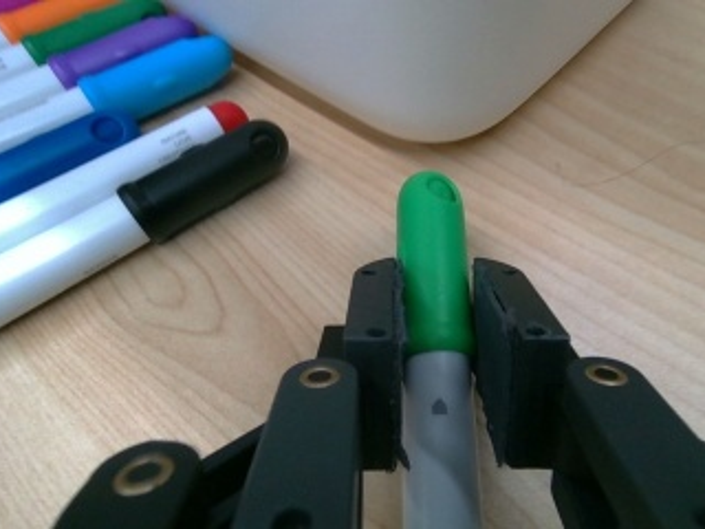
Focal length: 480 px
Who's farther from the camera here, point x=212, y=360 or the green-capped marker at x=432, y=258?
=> I think point x=212, y=360.
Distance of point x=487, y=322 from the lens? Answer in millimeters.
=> Somewhere near 83 mm.
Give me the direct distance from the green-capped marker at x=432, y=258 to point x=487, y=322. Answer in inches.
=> Roughly 0.8 in in a straight line.
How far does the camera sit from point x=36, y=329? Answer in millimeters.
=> I'd estimate 128 mm.
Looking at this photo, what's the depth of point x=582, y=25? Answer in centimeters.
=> Looks like 14.1 cm.
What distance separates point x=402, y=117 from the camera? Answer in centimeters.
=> About 13.4 cm from the camera.
